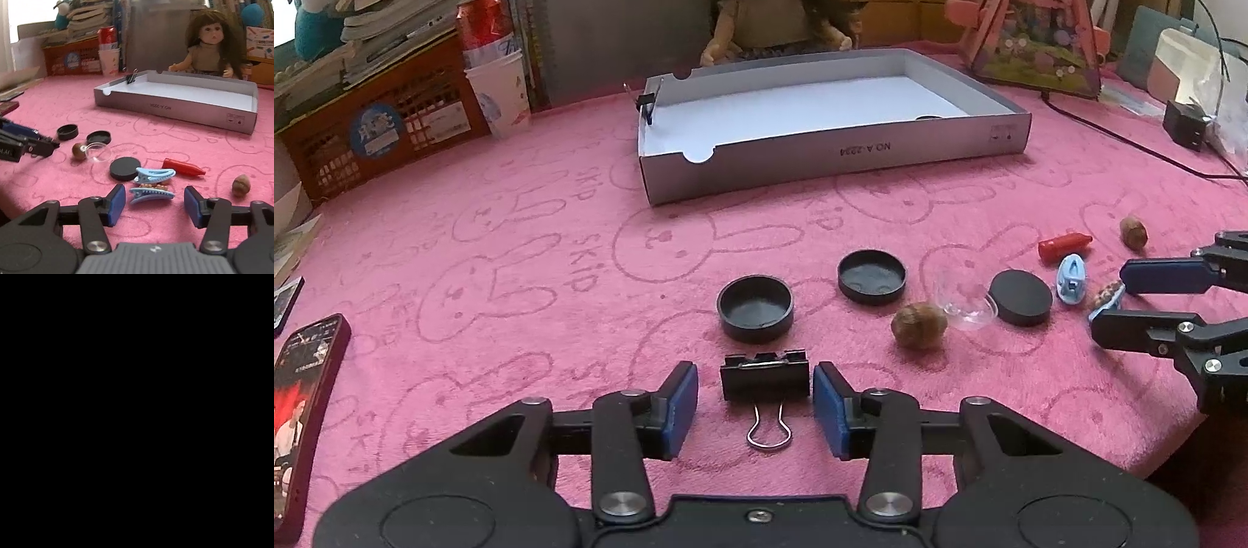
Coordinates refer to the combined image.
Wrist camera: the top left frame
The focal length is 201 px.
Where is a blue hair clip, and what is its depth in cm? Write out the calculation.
Pixel: (151, 194)
Opposite edges: (132, 196), (169, 191)
Size in pixels = √((169 − 132)² + (196 − 191)²) = 37 px
Actual size ≈ 3.2 cm
Distance from the camera = focal length × actual size ÷ size in pixels = 201 × 3.2 ÷ 37 = 17.4 cm
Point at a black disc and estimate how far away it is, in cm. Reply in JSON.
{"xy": [124, 168], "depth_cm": 20.4}
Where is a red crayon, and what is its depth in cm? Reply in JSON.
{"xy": [183, 167], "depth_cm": 20.2}
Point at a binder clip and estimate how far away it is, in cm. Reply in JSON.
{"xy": [131, 77], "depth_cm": 48.1}
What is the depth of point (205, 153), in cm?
23.8
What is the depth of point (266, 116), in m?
0.34
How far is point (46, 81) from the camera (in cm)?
72.2
